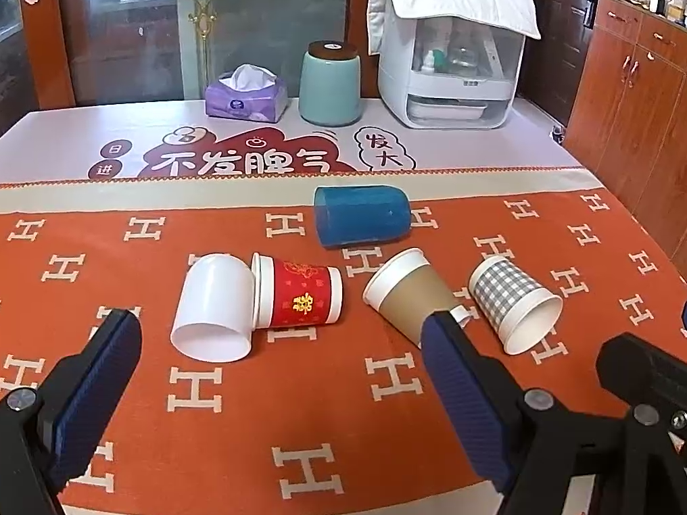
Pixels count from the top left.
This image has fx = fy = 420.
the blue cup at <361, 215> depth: 45 cm
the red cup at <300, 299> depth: 35 cm
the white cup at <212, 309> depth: 33 cm
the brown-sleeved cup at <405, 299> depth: 35 cm
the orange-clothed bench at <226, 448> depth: 28 cm
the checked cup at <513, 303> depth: 33 cm
